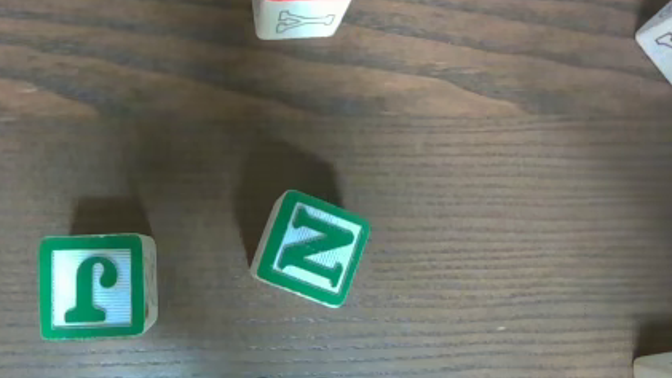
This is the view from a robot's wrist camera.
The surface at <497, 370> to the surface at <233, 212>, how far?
11.6 centimetres.

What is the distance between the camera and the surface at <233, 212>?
18.5 centimetres.

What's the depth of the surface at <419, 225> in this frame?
19.9 centimetres.

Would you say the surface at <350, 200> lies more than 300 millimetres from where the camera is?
No.

